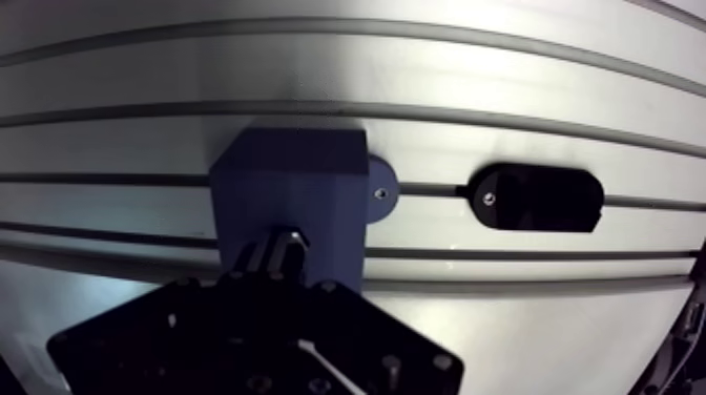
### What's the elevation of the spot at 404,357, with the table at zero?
6.4 in

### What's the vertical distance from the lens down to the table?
9.2 in

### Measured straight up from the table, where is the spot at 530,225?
0.8 in

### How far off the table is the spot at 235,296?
5.5 in

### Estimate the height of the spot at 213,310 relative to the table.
5.9 in

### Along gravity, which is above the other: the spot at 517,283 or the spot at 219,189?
the spot at 219,189

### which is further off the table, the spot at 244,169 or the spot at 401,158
the spot at 244,169

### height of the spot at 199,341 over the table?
6.4 in

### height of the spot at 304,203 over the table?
2.7 in

